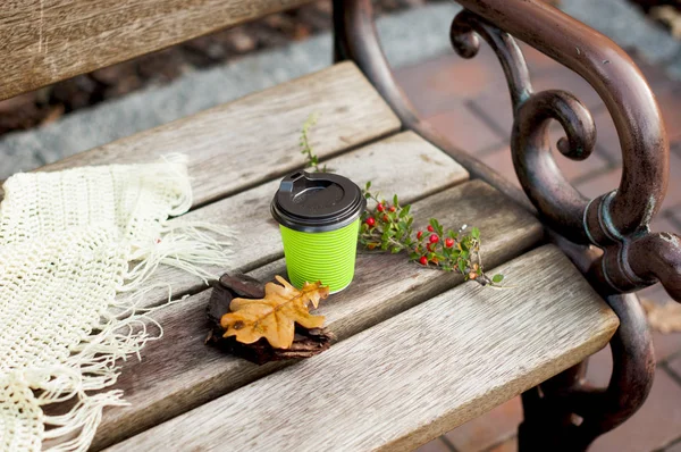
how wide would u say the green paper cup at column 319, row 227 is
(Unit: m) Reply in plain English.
About 0.065 meters, judging by the image.
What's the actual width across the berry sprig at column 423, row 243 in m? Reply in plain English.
Best guess: 0.042 meters.
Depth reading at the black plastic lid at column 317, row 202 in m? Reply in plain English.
That's 1.013 meters.
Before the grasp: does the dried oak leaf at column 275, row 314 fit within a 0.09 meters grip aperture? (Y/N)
Y
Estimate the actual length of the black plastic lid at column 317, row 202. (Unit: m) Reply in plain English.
Looks like 0.079 meters.
